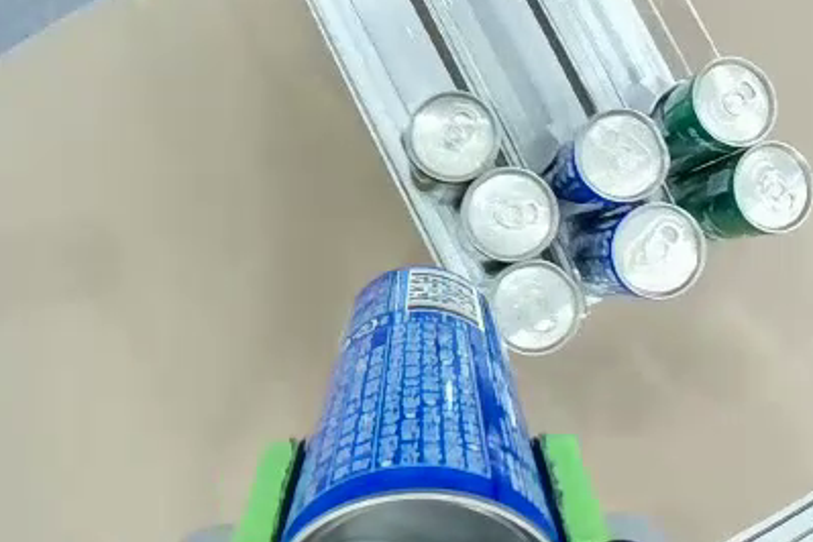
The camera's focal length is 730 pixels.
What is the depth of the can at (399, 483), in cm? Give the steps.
Real span: about 4.6 cm
Edge pixels: (294, 481), (544, 488)
Span in the image = sqrt((544 - 294)^2 + (488 - 481)^2) = 250 px
Depth = focal length * real span / span in the image = 730 * 4.6 / 250 = 13.4 cm
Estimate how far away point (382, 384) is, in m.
0.15
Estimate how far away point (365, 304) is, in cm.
21.0
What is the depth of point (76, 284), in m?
0.52
